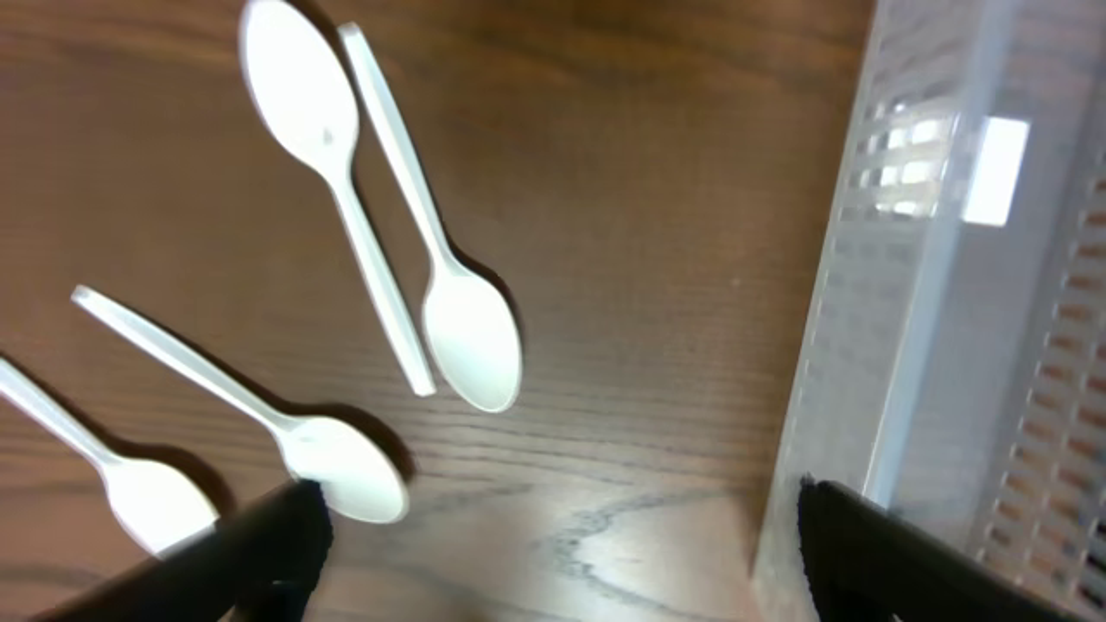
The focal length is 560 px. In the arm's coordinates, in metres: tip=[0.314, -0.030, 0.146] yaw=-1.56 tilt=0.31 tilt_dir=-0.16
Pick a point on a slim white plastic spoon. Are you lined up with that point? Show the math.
Slim white plastic spoon: at (470, 327)
Spot straight below the gripper: (535, 334)
Offset right in the image ≈ -0.028 m
Offset up in the image ≈ 0.005 m
Image right, in the arm's axes = (cos(yaw), sin(yaw)) = (cos(-1.56), sin(-1.56)) = (0.011, -1.000)
Image up, in the arm's axes = (-sin(yaw), cos(yaw)) = (1.000, 0.011)
Move = offset right * image right + offset up * image up = -0.028 * (0.011, -1.000) + 0.005 * (1.000, 0.011) = (0.005, 0.028) m
Goal = tip + move = (0.314, -0.030) + (0.005, 0.028) = (0.319, -0.002) m
Distance to move = sqrt(0.005^2 + 0.028^2) = 0.028 m
Lined up (within 0.02 m)? 0.028 >= 0.02, so no
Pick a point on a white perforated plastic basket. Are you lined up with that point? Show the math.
White perforated plastic basket: at (946, 408)
Spot straight below the gripper: (535, 334)
Offset right in the image ≈ 0.195 m
Offset up in the image ≈ -0.034 m
Image right, in the arm's axes = (cos(yaw), sin(yaw)) = (cos(-1.56), sin(-1.56)) = (0.011, -1.000)
Image up, in the arm's axes = (-sin(yaw), cos(yaw)) = (1.000, 0.011)
Move = offset right * image right + offset up * image up = 0.195 * (0.011, -1.000) + (-0.034) * (1.000, 0.011) = (-0.032, -0.195) m
Goal = tip + move = (0.314, -0.030) + (-0.032, -0.195) = (0.282, -0.225) m
Distance to move = sqrt((-0.032)^2 + (-0.195)^2) = 0.198 m
Lined up (within 0.02 m)? 0.198 >= 0.02, so no
